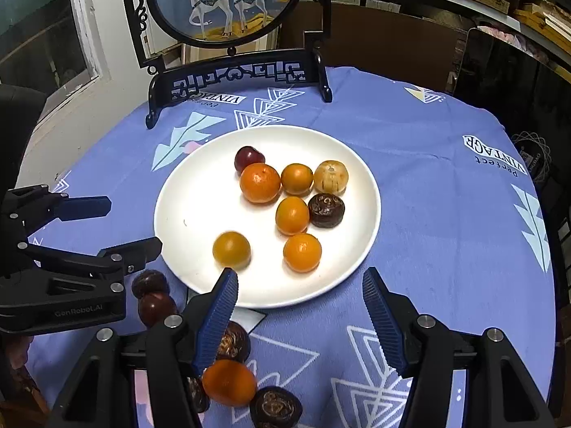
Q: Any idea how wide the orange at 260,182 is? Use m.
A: approximately 0.046 metres
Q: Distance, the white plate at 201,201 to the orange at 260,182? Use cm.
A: approximately 8.6 centimetres
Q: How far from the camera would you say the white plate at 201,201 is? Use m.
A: approximately 0.295 metres
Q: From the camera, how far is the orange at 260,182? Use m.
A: approximately 0.271 metres
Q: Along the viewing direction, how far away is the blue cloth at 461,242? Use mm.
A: approximately 261 millimetres
